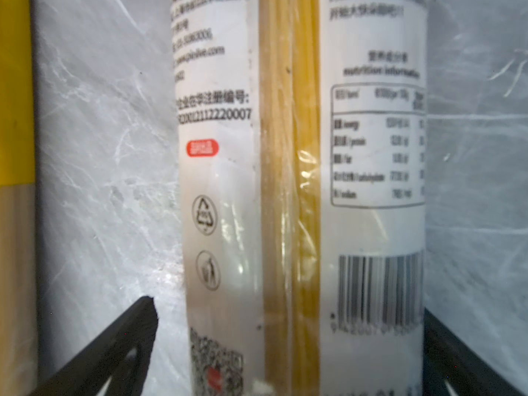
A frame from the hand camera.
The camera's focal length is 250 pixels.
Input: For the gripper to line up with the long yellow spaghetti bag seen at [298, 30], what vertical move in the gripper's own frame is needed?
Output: Up by 89 millimetres.
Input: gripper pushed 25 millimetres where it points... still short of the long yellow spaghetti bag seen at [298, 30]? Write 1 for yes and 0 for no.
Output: 0
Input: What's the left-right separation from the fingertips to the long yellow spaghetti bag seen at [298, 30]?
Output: Right by 4 millimetres.
